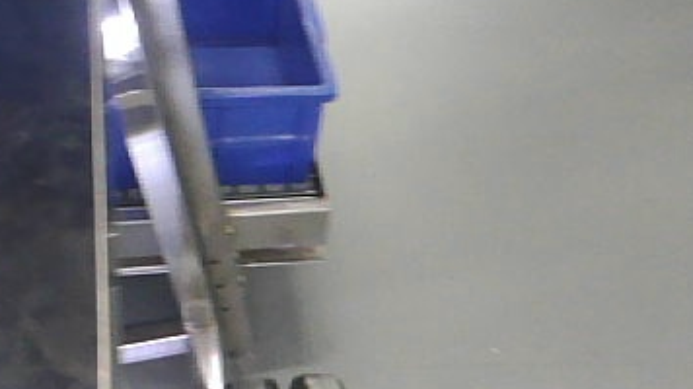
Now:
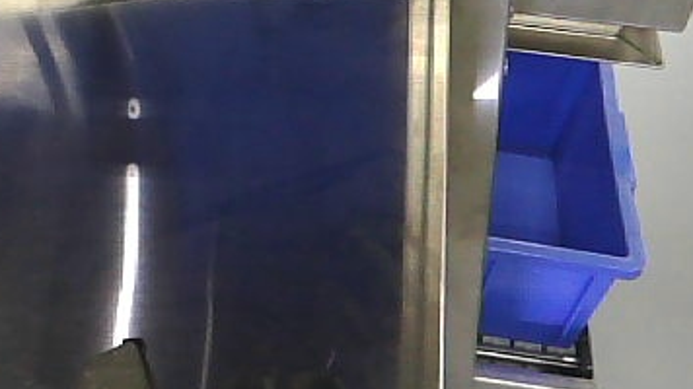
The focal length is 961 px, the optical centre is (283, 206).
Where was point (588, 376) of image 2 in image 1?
[321, 195]
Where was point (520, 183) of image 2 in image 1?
[252, 71]
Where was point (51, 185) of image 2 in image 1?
out of view
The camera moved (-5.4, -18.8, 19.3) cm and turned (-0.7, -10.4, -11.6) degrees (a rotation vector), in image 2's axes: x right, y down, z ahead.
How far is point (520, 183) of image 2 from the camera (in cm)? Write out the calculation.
Match in image 1: (252, 71)
Lens distortion: small
With the camera's turn undone = (252, 71) rotated by (0.7, 10.4, 11.6) degrees = (456, 71)
Shift in y = 71 − 183 = -112 px
Pixels from centre = 71 − 206 = -135 px
Depth = (focal length × move down − pixels from centre × move ahead) / shift = (961 × (-18.8) − (-135) × 19.3) / (-112) = (-18066.8 − (-2605.5)) / (-112) = -15461.3 / (-112) = 138.0 cm
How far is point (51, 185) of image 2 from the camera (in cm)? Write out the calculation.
Match in image 1: out of view, so can't triangulate
Depth ≈ 51.9 cm
